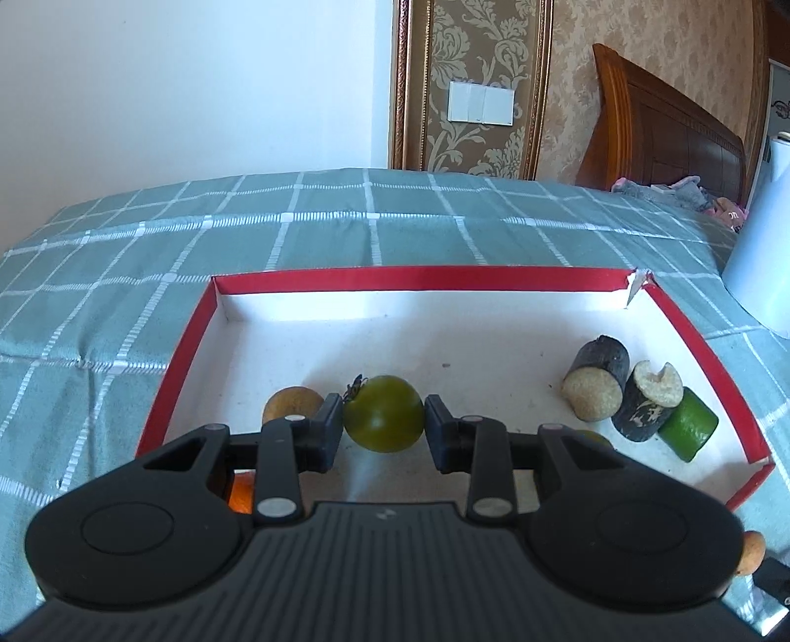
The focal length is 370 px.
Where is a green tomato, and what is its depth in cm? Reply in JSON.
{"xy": [383, 414], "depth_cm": 13.3}
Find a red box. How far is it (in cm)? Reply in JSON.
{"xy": [682, 326], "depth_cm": 19.8}
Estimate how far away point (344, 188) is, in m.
0.436
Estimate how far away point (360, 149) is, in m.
0.747
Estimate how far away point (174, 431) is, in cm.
14.4
